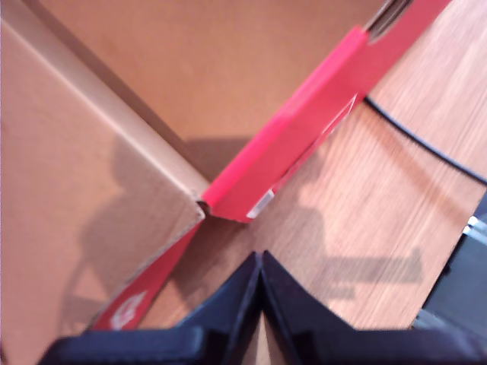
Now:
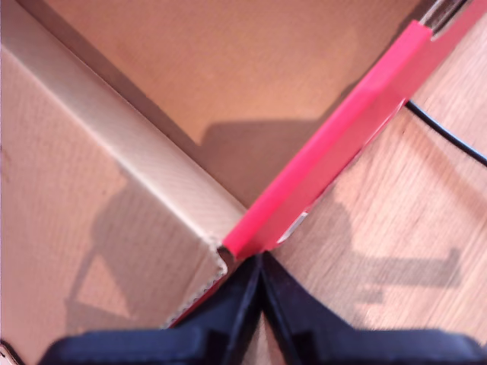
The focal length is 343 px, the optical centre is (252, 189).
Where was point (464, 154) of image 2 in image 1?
[409, 139]
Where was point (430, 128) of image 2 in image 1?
[380, 118]
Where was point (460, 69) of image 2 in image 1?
[406, 68]
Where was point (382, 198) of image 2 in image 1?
[339, 177]
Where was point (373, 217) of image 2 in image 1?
[330, 193]
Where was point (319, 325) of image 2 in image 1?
on the gripper
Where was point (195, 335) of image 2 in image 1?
on the gripper
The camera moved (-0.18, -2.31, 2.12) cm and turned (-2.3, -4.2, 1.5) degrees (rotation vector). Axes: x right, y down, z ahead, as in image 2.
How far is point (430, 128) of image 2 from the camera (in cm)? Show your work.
Match in image 1: (380, 118)
Lens distortion: small
Without the rotation = (380, 118) rotated by (2.3, 4.2, -1.5) degrees = (409, 97)
Disparity in y = 97 - 128 = -31 px
Pixels from centre = 97 - 189 = -92 px
Depth = (focal length * move down - pixels from centre * move ahead) / disparity = (343 * (-2.31) - (-92) * 2.12) / (-31) = (-792.33 - (-195.04)) / (-31) = -597.29 / (-31) = 19.3 cm
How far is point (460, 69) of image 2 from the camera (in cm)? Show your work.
Match in image 1: (406, 68)
Lens distortion: small
Without the rotation = (406, 68) rotated by (2.3, 4.2, -1.5) degrees = (436, 43)
Disparity in y = 43 - 69 = -26 px
Pixels from centre = 43 - 189 = -146 px
Depth = (focal length * move down - pixels from centre * move ahead) / disparity = (343 * (-2.31) - (-146) * 2.12) / (-26) = (-792.33 - (-309.52)) / (-26) = -482.81 / (-26) = 18.6 cm
